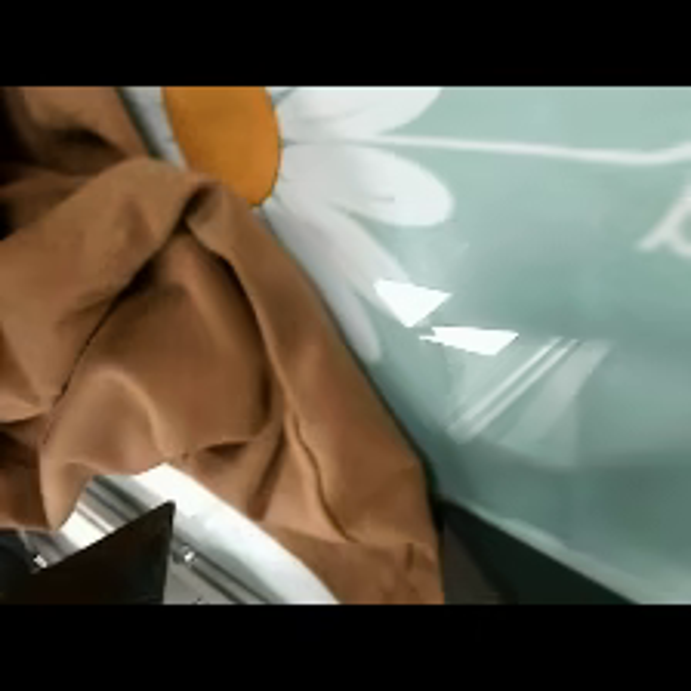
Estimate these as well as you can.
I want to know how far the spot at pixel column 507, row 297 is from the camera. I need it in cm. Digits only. 12.9
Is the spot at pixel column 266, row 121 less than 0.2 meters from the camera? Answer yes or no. Yes
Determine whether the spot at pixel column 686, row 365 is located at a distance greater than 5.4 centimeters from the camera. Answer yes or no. Yes
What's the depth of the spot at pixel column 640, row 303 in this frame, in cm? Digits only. 11.1
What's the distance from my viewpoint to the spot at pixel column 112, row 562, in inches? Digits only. 5.9
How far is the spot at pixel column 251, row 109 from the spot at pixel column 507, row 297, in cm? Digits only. 6.6
